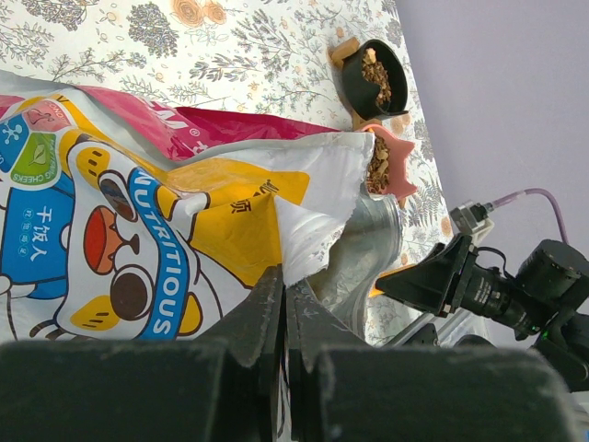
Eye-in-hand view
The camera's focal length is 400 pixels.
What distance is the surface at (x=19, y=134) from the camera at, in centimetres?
About 19.9 centimetres from the camera.

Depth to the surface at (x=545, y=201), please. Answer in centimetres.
Its depth is about 74.6 centimetres.

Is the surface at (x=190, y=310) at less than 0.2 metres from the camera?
Yes

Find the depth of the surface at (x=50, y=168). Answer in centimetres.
The camera is 19.0 centimetres from the surface at (x=50, y=168).

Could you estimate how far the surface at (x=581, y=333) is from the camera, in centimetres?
Roughly 44.5 centimetres.

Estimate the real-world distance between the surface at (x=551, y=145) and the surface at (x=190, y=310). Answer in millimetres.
Roughly 768 millimetres.

